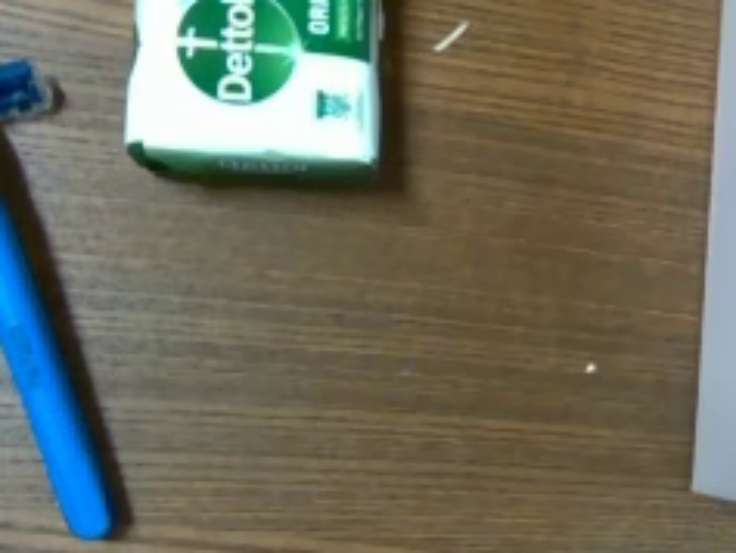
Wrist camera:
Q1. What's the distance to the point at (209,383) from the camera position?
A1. Depth: 27.0 centimeters.

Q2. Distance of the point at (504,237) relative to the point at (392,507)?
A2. Around 7.9 centimeters, point to point.

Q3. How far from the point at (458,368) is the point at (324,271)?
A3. About 4.3 centimeters, straight-line.

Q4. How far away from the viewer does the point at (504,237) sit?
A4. Estimated at 27.9 centimeters.

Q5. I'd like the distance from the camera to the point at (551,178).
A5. Roughly 28.2 centimeters from the viewpoint.

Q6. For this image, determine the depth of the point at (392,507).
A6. 26.7 centimeters from the camera.

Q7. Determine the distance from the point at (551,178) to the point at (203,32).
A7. roughly 9.5 centimeters

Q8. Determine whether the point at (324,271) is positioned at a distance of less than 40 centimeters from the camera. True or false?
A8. True.

